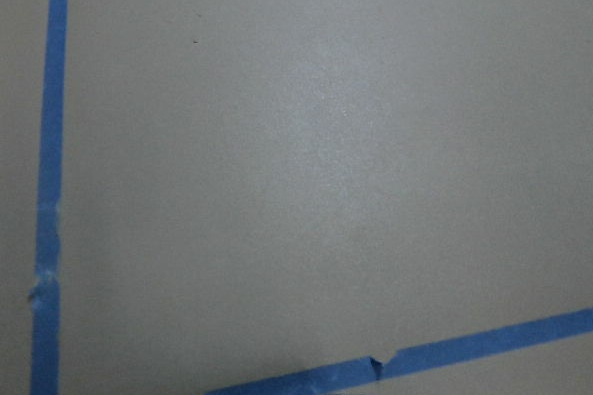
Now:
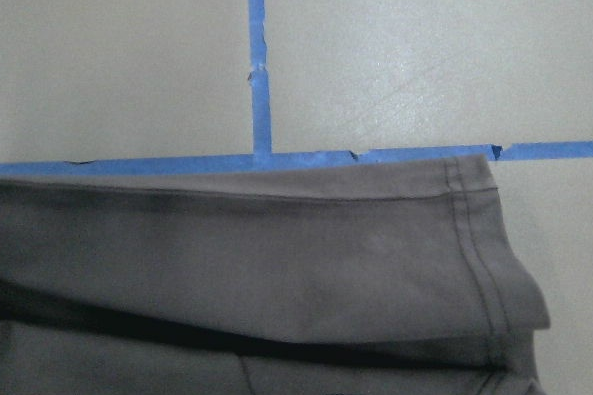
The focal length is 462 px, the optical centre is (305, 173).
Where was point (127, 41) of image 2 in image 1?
out of view
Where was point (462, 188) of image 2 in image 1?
out of view
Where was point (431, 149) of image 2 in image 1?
[291, 376]
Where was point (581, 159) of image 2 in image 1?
[483, 359]
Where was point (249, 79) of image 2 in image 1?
[30, 299]
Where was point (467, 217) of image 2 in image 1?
out of view
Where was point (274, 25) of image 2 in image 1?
[73, 207]
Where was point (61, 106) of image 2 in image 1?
out of view
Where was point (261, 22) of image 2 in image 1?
[55, 205]
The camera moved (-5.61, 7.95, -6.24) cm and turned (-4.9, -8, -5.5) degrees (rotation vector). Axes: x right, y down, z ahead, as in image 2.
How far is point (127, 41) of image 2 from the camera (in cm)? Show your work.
Same point in image 1: out of view, so can't triangulate
Depth ≈ 27.7 cm
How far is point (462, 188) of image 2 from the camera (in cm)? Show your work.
Same point in image 1: out of view, so can't triangulate
Depth ≈ 22.1 cm
